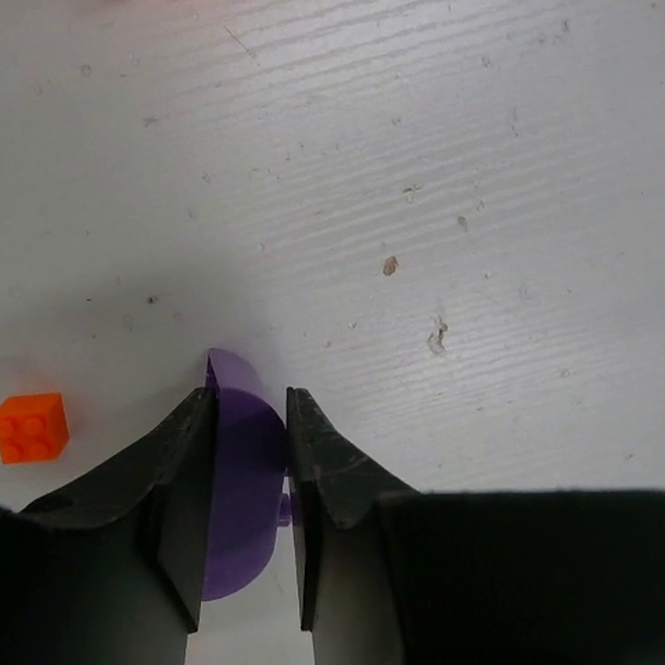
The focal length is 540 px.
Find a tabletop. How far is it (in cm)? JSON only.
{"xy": [446, 166], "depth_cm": 15.4}
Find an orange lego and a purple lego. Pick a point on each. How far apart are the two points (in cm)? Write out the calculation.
Orange lego: pixel (32, 427), depth ≈ 15.0 cm
Purple lego: pixel (244, 478), depth ≈ 13.9 cm
Gap in the image plane ≈ 6.1 cm
Depth gap = 15.0 - 13.9 = 1.1 cm
Total distance = sqrt(gap in the image plane^2 + depth gap^2) = sqrt(6.1^2 + 1.1^2) = 6.2 cm
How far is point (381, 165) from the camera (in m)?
0.152
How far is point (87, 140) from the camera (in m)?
0.144
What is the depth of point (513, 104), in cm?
15.1
